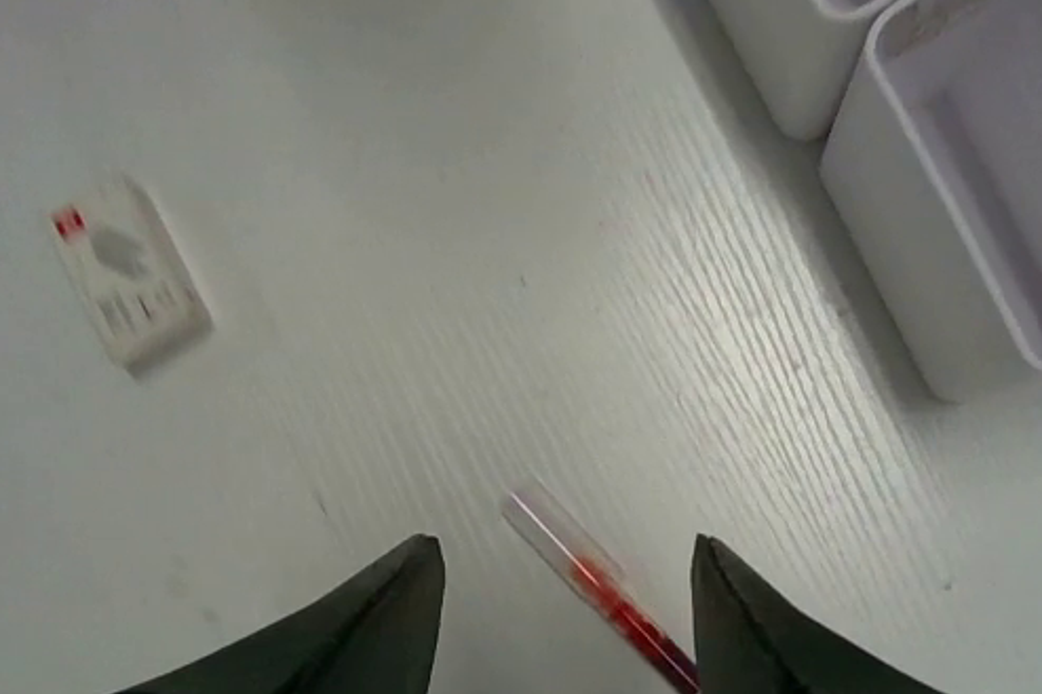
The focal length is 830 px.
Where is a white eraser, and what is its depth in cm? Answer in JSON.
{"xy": [127, 296], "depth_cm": 26.1}
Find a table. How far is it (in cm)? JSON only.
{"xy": [349, 117], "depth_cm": 27.5}
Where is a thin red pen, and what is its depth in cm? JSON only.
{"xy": [610, 600], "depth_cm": 25.9}
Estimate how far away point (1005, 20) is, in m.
0.211
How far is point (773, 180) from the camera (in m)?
0.263
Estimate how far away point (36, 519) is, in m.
0.276
